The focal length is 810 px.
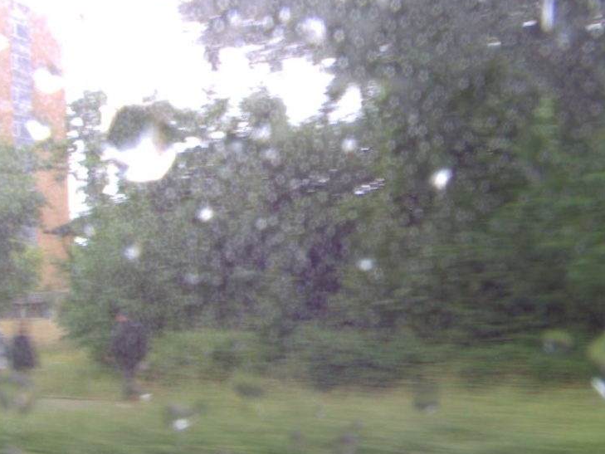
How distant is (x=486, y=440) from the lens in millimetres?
5278

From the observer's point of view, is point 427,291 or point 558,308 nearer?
point 558,308

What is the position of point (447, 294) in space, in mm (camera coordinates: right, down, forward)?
(2256, 1000, 12568)

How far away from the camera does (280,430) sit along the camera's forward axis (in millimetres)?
5911

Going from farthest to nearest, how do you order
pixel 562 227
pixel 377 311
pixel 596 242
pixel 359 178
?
1. pixel 359 178
2. pixel 377 311
3. pixel 562 227
4. pixel 596 242

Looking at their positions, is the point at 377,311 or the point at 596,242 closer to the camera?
the point at 596,242

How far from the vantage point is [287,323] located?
1481 centimetres

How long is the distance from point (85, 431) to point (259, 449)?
7.98 feet

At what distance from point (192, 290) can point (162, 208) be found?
3.41 meters

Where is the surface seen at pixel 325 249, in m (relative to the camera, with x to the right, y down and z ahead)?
(0.81, 0.77, 28.46)

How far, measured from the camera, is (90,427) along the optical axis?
23.9ft

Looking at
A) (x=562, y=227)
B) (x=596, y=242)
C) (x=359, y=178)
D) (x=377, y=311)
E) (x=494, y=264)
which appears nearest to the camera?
(x=596, y=242)

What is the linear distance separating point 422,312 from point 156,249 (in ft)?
33.3

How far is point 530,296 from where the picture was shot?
36.5 ft

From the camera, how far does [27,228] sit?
117ft

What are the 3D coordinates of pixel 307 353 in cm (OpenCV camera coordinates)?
(9, 202, 1345)

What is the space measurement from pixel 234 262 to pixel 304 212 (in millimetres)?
5266

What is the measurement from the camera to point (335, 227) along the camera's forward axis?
26339mm

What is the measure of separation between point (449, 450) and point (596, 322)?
26.4ft

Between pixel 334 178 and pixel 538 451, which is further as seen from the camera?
pixel 334 178

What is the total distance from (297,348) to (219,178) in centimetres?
1487

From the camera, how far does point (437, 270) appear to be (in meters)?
12.9

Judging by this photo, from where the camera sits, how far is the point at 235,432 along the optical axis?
6.21 m
